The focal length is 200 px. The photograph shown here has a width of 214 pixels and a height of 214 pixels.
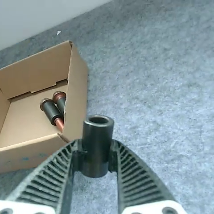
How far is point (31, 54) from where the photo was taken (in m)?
0.41

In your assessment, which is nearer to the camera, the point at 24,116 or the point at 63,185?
the point at 63,185

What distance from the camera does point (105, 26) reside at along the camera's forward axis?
35.5 cm

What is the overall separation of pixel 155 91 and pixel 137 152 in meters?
0.08

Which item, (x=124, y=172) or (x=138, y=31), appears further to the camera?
(x=138, y=31)

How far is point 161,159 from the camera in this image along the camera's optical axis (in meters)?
0.20

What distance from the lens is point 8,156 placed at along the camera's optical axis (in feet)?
0.72

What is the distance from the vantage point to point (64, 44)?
0.916 ft

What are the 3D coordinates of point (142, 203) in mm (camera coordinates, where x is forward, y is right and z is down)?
(78, 14, 37)

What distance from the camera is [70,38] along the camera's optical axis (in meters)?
0.38

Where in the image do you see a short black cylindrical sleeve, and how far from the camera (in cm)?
(96,143), 11.0 cm

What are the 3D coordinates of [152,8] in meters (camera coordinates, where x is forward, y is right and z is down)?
(0.327, 0.073, -0.160)

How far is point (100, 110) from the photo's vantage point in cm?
26.1

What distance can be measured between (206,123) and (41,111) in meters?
0.22

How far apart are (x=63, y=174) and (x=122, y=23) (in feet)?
0.99

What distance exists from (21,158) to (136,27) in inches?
9.91

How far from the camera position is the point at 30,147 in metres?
0.20

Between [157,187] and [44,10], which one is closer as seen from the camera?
[157,187]
